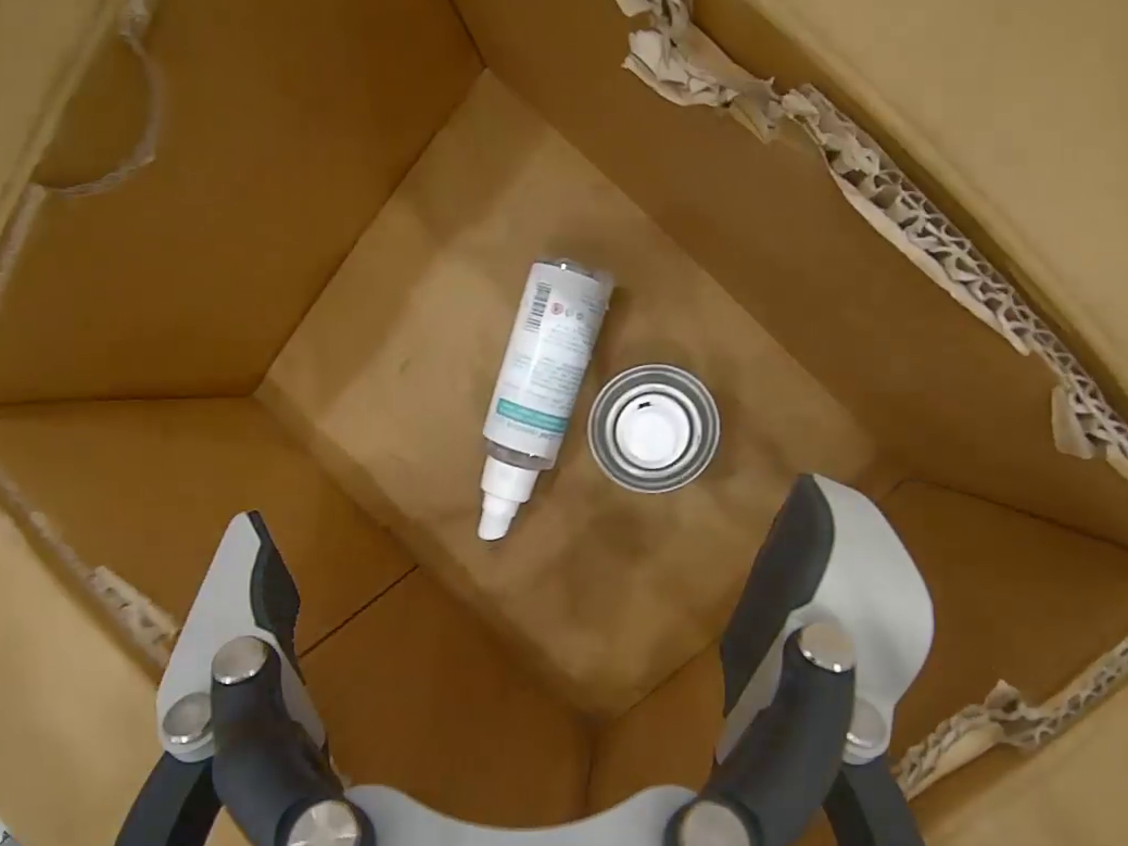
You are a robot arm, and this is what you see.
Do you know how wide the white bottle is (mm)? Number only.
38

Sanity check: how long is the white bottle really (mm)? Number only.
144

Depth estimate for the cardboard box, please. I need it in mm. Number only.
221

